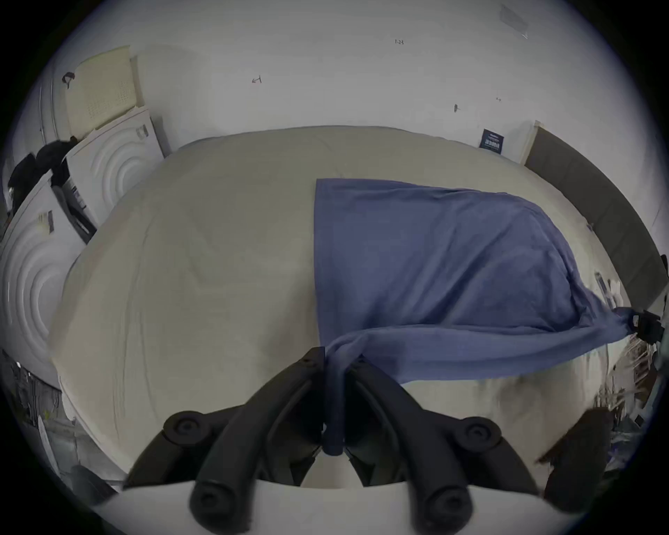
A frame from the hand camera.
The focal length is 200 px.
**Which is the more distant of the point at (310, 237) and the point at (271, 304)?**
the point at (310, 237)

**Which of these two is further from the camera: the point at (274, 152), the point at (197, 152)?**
the point at (197, 152)

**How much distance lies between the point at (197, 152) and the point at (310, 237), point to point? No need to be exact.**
30 inches

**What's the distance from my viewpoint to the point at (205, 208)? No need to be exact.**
13 inches

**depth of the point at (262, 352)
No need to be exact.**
7 inches

